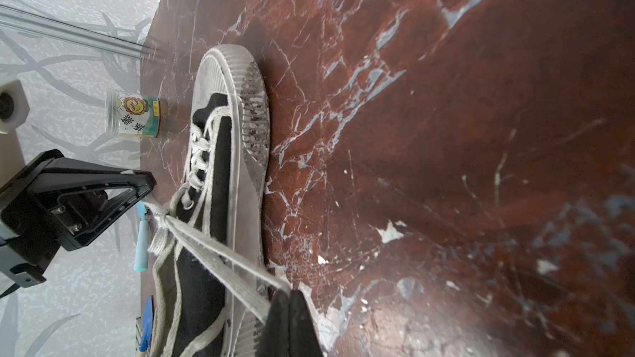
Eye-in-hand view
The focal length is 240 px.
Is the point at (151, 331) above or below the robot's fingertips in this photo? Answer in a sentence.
In the photo, the point at (151, 331) is below the robot's fingertips.
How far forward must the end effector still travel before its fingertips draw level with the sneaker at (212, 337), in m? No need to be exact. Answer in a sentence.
Only counting the approach direction, the sneaker at (212, 337) is forward of the fingertip plane by 0.03 meters.
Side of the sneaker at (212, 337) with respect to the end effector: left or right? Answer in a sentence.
Relative to the end effector, the sneaker at (212, 337) falls on the left.
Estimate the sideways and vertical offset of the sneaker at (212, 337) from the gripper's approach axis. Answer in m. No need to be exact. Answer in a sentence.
To center the sneaker at (212, 337) on the tool axis, the gripper moves 0.04 meters left and 0.07 meters down.
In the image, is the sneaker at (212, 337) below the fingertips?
Yes.
